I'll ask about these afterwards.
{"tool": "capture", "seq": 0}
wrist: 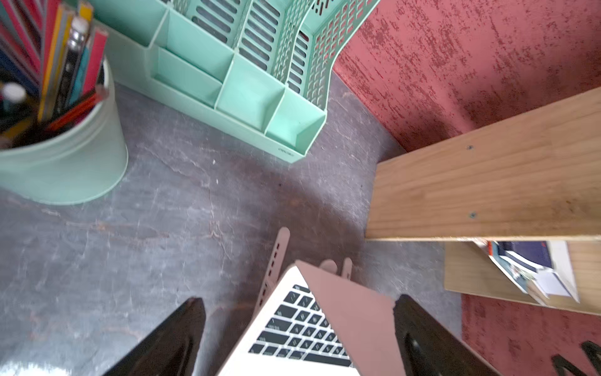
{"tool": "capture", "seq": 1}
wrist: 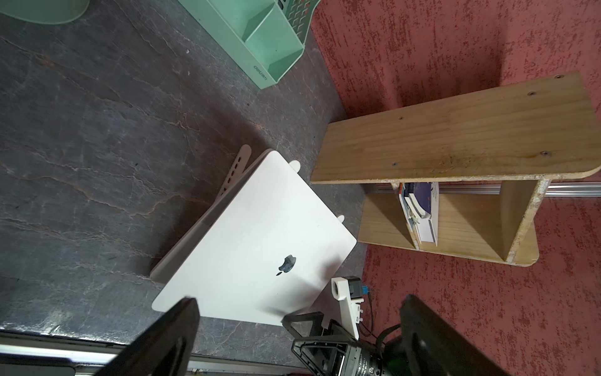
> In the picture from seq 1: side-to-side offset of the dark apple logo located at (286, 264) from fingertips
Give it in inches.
0.7 left
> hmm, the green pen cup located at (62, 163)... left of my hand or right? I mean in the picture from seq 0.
left
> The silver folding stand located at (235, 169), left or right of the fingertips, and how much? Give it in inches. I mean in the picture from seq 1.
4.3 left
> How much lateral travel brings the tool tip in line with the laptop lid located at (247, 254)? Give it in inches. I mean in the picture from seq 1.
2.7 left
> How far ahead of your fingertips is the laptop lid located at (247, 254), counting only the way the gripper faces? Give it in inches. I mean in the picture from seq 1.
6.1
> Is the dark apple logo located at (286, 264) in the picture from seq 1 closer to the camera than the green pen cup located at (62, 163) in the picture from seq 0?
no
